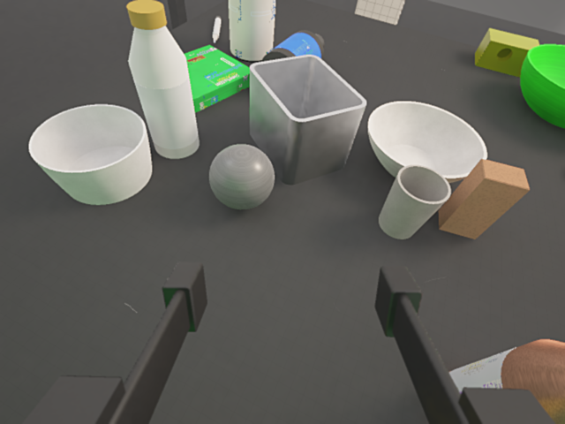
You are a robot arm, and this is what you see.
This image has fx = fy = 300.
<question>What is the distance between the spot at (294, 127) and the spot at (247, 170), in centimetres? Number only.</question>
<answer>6</answer>
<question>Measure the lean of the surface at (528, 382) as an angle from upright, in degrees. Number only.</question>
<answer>27</answer>
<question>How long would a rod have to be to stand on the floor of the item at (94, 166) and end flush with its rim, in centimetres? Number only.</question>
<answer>5</answer>
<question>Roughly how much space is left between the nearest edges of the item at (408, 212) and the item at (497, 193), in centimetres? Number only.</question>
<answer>2</answer>
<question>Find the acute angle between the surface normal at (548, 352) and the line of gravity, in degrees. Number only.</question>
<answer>63</answer>
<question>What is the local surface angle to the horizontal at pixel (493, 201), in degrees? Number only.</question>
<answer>90</answer>
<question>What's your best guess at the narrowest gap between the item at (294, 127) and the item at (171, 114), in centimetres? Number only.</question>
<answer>7</answer>
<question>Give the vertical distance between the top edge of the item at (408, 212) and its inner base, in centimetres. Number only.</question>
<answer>6</answer>
